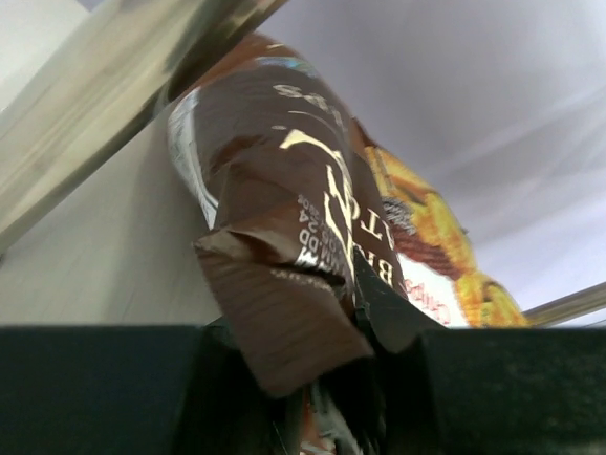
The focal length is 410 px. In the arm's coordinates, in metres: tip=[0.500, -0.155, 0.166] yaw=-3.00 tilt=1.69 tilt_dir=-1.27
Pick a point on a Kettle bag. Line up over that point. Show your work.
Kettle bag: at (283, 224)
Where the gripper would land: (331, 260)
Offset right in the image ≈ -0.047 m
Offset up in the image ≈ -0.042 m, after correcting for the viewing angle (in raw pixels, the point is above the landing spot)
Image right, in the arm's axes = (cos(yaw), sin(yaw)) = (cos(-3.00), sin(-3.00)) = (-0.990, -0.141)
Image up, in the arm's axes = (-sin(yaw), cos(yaw)) = (0.141, -0.990)
Move = offset right × image right + offset up × image up = -0.047 × (-0.990, -0.141) + (-0.042) × (0.141, -0.990) = (0.041, 0.048) m
Goal = tip + move = (0.500, -0.155) + (0.041, 0.048) = (0.541, -0.107) m
Distance to move = √(0.041² + 0.048²) = 0.063 m
Lined up before the move (within 0.02 m)? 0.063 ≥ 0.02, so no
